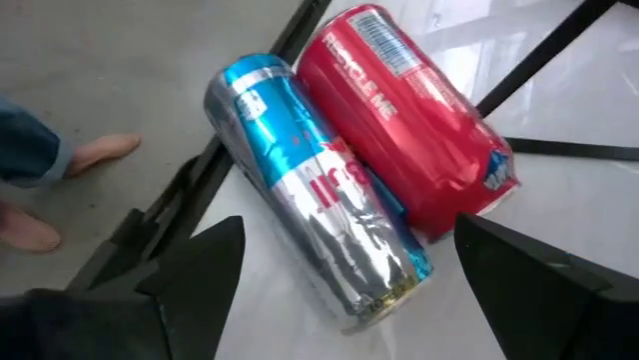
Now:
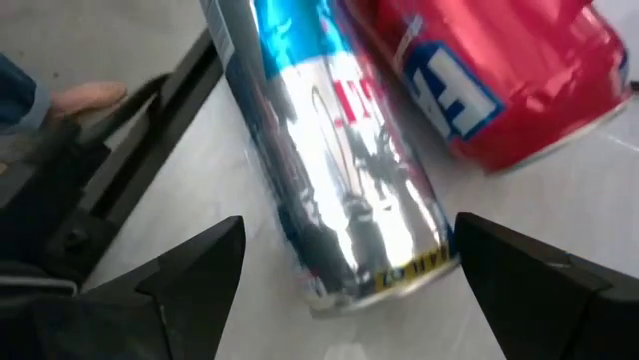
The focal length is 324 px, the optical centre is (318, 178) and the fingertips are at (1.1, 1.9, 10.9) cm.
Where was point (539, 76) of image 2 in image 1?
[452, 169]
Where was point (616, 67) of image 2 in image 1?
[501, 165]
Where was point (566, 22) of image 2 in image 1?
[466, 133]
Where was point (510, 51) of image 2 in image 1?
[431, 153]
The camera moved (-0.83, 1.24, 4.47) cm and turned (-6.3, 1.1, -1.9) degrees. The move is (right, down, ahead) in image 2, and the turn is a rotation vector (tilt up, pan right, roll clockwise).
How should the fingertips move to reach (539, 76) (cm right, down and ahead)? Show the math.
In image 1: (452, 169)
Lens distortion: small
With the camera's turn undone = (452, 169) rotated by (6.3, -1.1, 1.9) degrees = (447, 138)
Parallax in x = 447 - 539 = -92 px
Pixels from centre = 447 - 318 = 129 px
Depth = (focal length * move right - pixels from centre * move ahead) / parallax = (324 * (-0.83) - 129 * 4.47) / (-92) = (-268.92 - 576.63) / (-92) = -845.55 / (-92) = 9.2 cm
Right of the camera = (x - centre x) * depth / focal length = (539 - 318) * 9.2 / 324 = 6.3 cm
Down from the camera = (y - centre y) * depth / focal length = (76 - 178) * 9.2 / 324 = -2.9 cm
Offset = (right, down, depth) - fingertips = (6.3, -2.9, 9.2) - (1.1, 1.9, 10.9) = (5.2, -4.8, -1.7) cm
Between the fingers? no
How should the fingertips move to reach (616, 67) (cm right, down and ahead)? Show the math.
In image 1: (501, 165)
Lens distortion: small
With the camera's turn undone = (501, 165) rotated by (6.3, -1.1, 1.9) degrees = (495, 135)
Parallax in x = 495 - 616 = -121 px
Pixels from centre = 495 - 318 = 177 px
Depth = (focal length * move right - pixels from centre * move ahead) / parallax = (324 * (-0.83) - 177 * 4.47) / (-121) = (-268.92 - 791.19) / (-121) = -1060.11 / (-121) = 8.8 cm
Right of the camera = (x - centre x) * depth / focal length = (616 - 318) * 8.8 / 324 = 8.1 cm
Down from the camera = (y - centre y) * depth / focal length = (67 - 178) * 8.8 / 324 = -3.0 cm
Offset = (right, down, depth) - fingertips = (8.1, -3.0, 8.8) - (1.1, 1.9, 10.9) = (7.0, -4.9, -2.1) cm
Between the fingers? no
